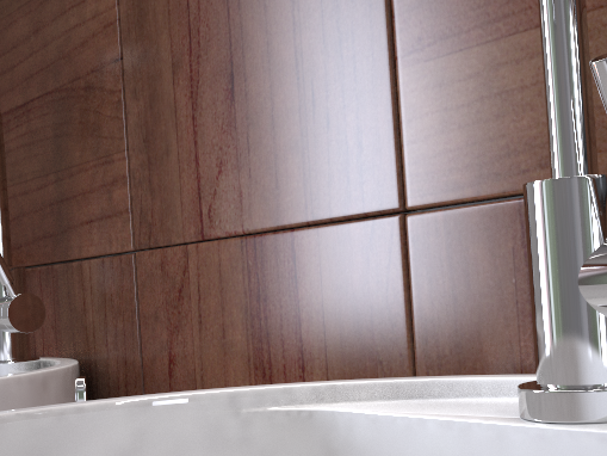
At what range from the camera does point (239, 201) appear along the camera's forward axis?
715 mm

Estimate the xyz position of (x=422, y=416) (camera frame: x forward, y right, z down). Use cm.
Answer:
(46, 5, 8)

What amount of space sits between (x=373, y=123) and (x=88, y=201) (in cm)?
37

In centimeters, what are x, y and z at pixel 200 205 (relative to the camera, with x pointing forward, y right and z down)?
(75, -7, -2)

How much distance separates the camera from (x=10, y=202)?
104 centimetres

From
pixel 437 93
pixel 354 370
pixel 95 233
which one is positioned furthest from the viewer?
pixel 95 233

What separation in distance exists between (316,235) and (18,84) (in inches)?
19.0

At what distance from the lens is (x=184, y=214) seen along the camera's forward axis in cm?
77

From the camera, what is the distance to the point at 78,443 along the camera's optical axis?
0.50 metres

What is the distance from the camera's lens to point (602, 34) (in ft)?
1.57

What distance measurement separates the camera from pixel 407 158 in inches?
22.9

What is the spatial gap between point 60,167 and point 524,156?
21.2 inches

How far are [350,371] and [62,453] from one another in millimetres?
194

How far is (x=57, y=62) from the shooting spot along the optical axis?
0.94 metres

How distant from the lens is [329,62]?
634mm

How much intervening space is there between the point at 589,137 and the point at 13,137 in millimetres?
721

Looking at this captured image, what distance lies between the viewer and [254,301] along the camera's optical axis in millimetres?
703

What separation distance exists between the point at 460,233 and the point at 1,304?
489mm

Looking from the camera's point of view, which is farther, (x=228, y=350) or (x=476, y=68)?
(x=228, y=350)

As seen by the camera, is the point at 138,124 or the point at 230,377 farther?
the point at 138,124

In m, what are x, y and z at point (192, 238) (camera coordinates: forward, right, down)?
(0.76, -0.08, 0.01)

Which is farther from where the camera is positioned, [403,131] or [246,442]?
[403,131]

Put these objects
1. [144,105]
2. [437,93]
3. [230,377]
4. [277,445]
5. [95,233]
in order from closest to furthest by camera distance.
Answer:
[277,445], [437,93], [230,377], [144,105], [95,233]
